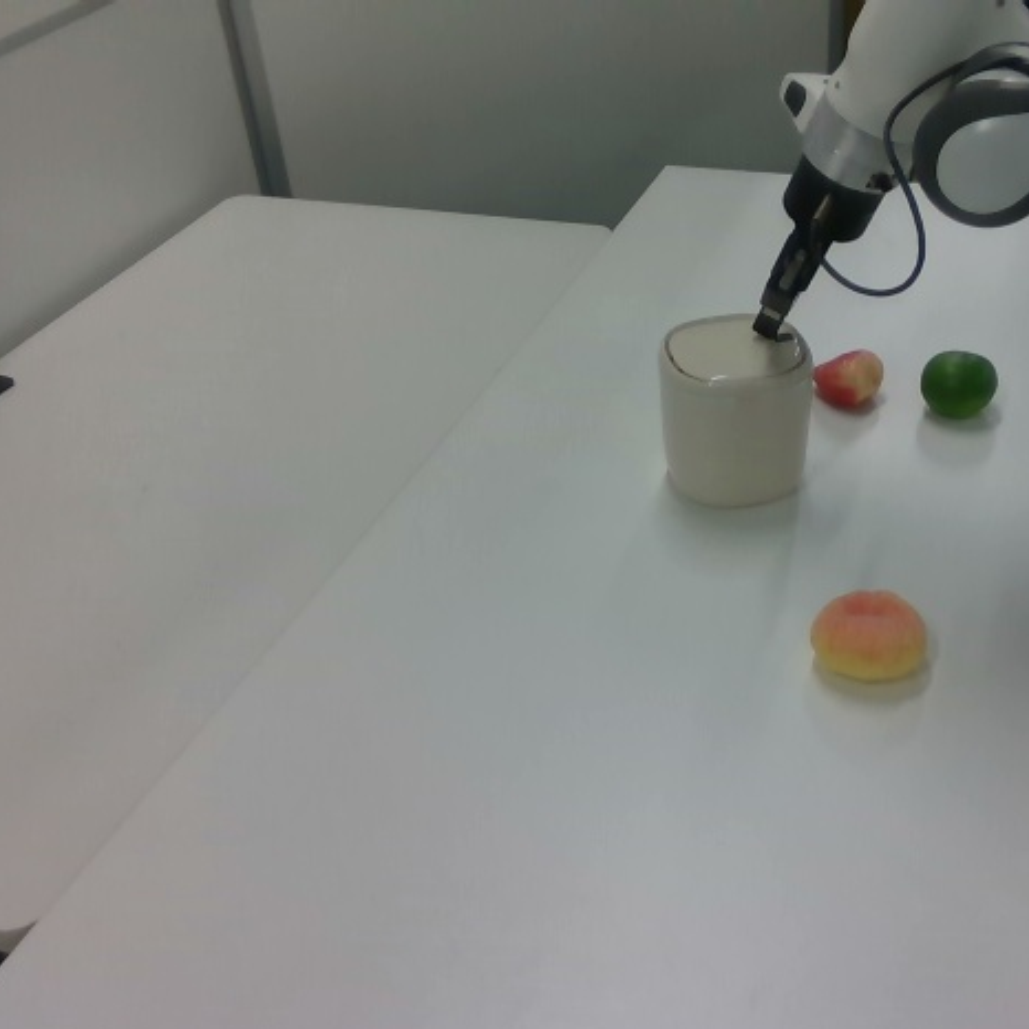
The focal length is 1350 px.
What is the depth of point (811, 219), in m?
1.09
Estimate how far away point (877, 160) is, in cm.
103.3
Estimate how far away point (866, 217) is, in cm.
109.0
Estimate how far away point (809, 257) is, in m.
1.11
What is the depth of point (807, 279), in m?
1.15
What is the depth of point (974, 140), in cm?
90.7
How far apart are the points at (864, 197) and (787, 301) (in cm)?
10.6
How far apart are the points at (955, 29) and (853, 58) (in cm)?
7.8
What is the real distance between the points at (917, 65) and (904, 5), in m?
0.04
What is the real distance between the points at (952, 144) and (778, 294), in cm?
24.3
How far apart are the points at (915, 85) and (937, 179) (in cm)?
9.5
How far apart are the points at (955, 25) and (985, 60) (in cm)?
3.3
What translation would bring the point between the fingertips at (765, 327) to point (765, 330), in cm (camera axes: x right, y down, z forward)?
-0.2, 0.4, -1.5
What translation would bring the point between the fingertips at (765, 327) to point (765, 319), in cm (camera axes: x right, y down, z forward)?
-0.3, -0.4, -2.3
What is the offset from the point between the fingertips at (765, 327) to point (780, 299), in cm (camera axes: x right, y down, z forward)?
0.2, -1.2, -8.3
